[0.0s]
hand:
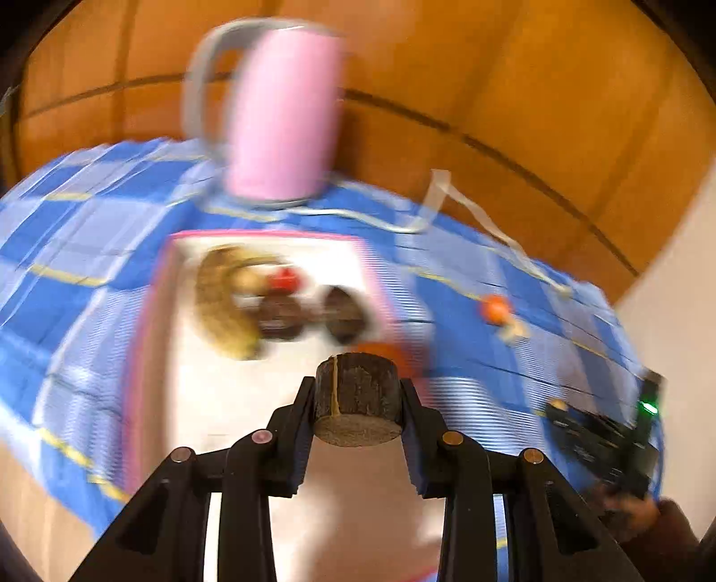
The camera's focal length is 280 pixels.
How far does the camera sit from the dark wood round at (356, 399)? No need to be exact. Estimated at 9 cm.
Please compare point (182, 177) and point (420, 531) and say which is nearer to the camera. Looks like point (420, 531).
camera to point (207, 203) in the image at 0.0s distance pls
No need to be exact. Around 29 cm.
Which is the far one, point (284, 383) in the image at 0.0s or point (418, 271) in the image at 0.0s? Point (418, 271) in the image at 0.0s is further away.
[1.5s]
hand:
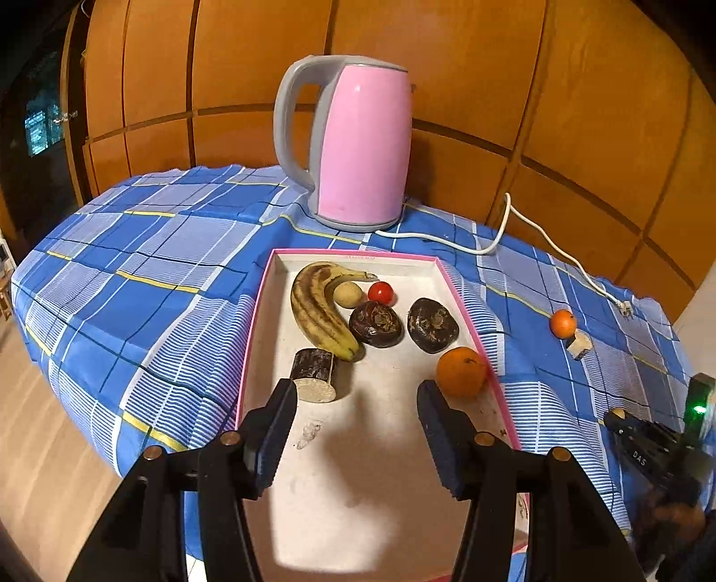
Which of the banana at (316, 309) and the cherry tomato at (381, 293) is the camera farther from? The cherry tomato lies farther out.
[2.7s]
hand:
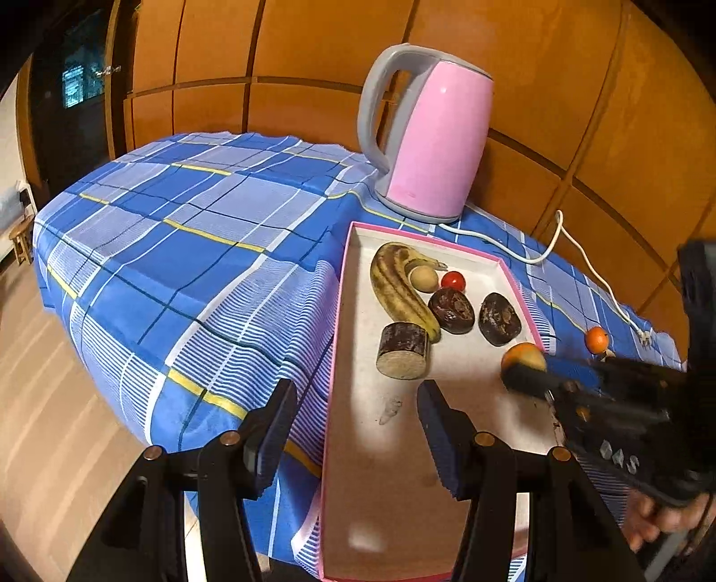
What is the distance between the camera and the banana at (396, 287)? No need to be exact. I'd estimate 22 cm.
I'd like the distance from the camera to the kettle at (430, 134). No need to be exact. Maybe 28 cm.
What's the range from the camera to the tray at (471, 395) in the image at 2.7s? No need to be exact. 19 cm from the camera.
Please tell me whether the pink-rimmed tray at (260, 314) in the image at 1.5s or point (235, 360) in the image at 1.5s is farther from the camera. That's the pink-rimmed tray at (260, 314) in the image at 1.5s.
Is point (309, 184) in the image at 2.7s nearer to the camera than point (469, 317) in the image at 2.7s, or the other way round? Point (469, 317) in the image at 2.7s, I think.
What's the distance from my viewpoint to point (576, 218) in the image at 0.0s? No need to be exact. Point (576, 218) in the image at 0.0s sits about 44 cm away.
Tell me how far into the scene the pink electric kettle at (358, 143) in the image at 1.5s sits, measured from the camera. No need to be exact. Roughly 28 cm from the viewpoint.
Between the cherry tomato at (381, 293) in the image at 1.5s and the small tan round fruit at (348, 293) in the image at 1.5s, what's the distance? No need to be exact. Estimated: 3 cm.
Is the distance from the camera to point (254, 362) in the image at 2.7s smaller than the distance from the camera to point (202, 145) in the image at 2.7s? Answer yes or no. yes
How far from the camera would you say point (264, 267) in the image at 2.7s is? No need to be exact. The depth is 25 cm.
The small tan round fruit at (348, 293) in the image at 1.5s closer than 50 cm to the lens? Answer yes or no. yes
